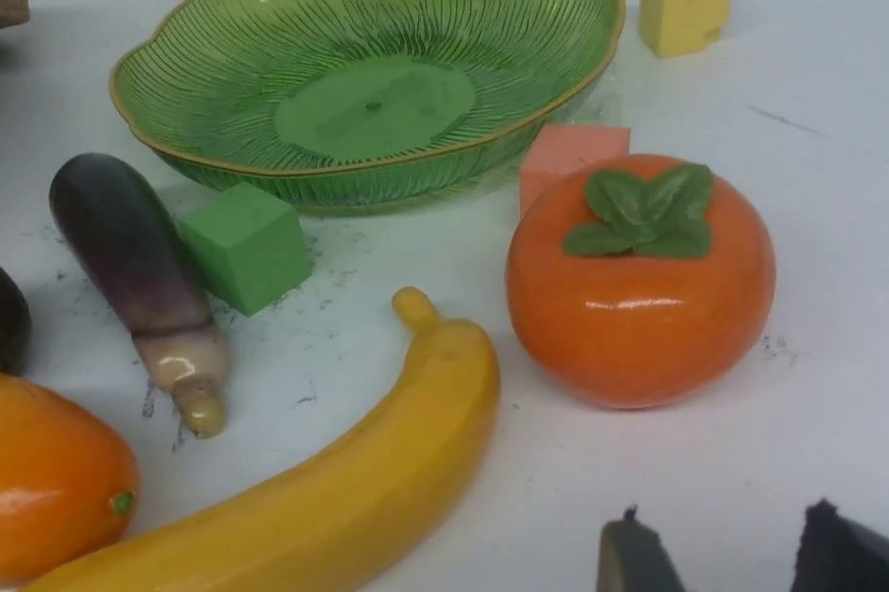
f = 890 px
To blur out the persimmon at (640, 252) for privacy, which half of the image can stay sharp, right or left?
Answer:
Left
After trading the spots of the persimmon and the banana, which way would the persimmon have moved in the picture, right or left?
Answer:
Left
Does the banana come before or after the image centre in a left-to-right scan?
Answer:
Before
